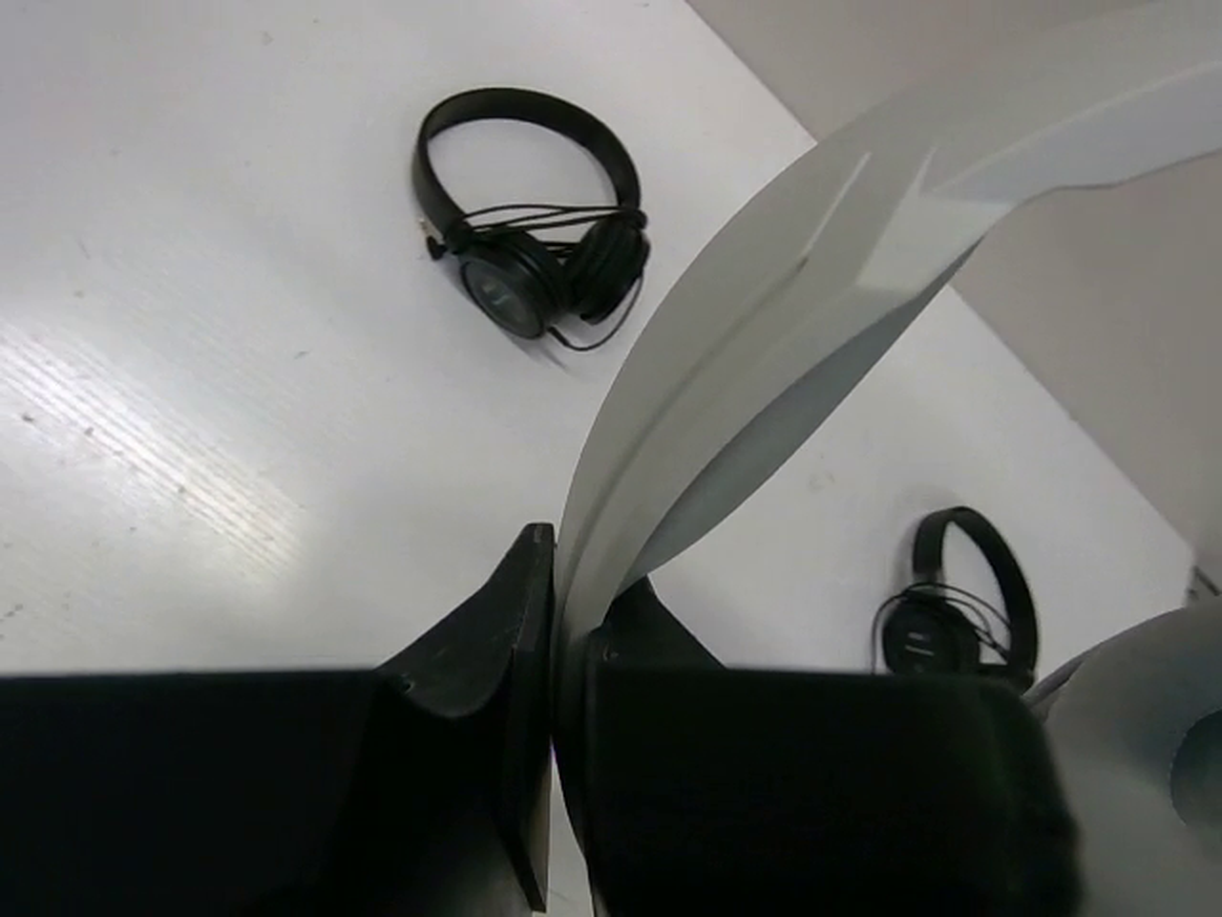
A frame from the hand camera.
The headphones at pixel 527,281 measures 145 mm across.
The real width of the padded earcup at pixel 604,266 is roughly 41 mm.
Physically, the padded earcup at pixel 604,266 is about 66 mm in length.
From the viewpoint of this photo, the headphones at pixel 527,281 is 433 mm away.
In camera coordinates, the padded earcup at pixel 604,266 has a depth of 452 mm.
